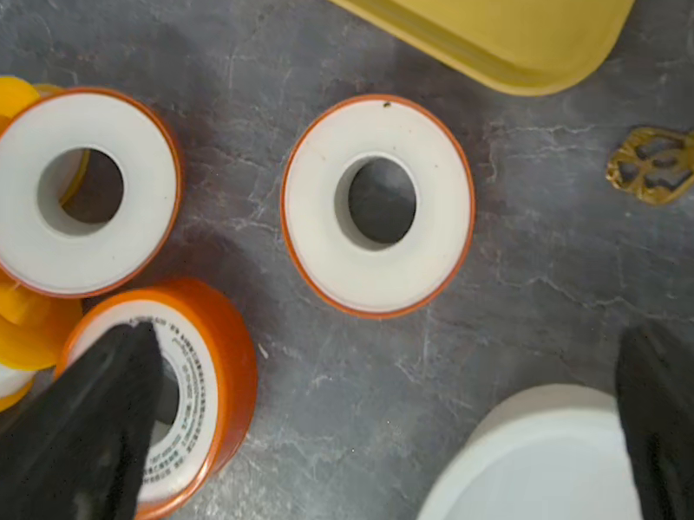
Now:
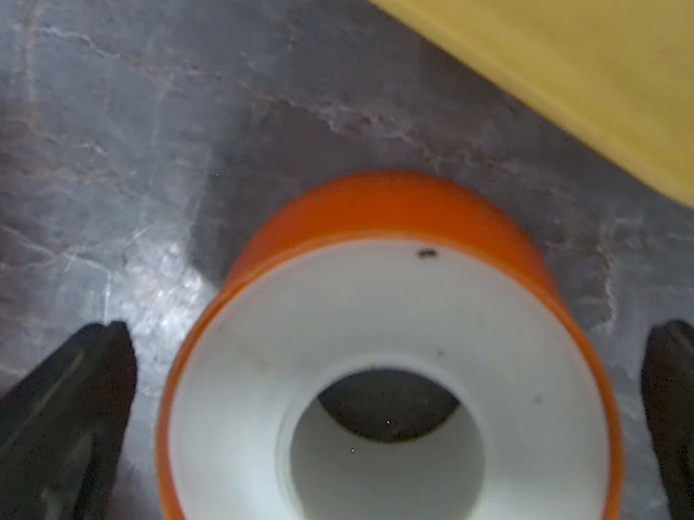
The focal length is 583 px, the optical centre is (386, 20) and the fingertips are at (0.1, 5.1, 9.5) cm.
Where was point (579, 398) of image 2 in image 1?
[454, 166]
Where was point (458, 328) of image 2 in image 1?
[400, 136]
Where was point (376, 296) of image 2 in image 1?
[367, 126]
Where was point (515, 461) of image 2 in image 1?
[429, 197]
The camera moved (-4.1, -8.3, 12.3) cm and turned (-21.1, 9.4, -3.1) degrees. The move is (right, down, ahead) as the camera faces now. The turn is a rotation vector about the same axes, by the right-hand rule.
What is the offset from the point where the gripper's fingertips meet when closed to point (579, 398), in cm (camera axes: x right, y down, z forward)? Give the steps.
In image 1: (454, 166)
Lens distortion: small
With the camera's turn undone = (454, 166) rotated by (21.1, -9.4, 3.1) degrees = (355, -52)
Shift in y = -52 - 398 = -450 px
Pixels from centre = -52 - 20 = -72 px
Depth = (focal length * move down - pixels from centre * move ahead) / shift = (583 * (-8.3) - (-72) * 12.3) / (-450) = (-4838.9 - (-885.6)) / (-450) = -3953.3 / (-450) = 8.8 cm
Right of the camera: about 2.9 cm
Down from the camera: about 5.3 cm
From the fingertips = (right, down, depth) - fingertips = (2.9, 5.3, 8.8) - (0.1, 5.1, 9.5) = (2.8, 0.2, -0.7) cm
Between the fingers? maybe
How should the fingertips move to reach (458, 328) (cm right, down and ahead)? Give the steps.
In image 1: (400, 136)
Lens distortion: small
With the camera's turn undone = (400, 136) rotated by (21.1, -9.4, 3.1) degrees = (302, -84)
Shift in y = -84 - 328 = -412 px
Pixels from centre = -84 - 20 = -104 px
Depth = (focal length * move down - pixels from centre * move ahead) / shift = (583 * (-8.3) - (-104) * 12.3) / (-412) = (-4838.9 - (-1279.2)) / (-412) = -3559.7 / (-412) = 8.6 cm
Right of the camera: about 1.1 cm
Down from the camera: about 4.3 cm
From the fingertips = (right, down, depth) - fingertips = (1.1, 4.3, 8.6) - (0.1, 5.1, 9.5) = (1.0, -0.8, -0.9) cm
Between the fingers? maybe
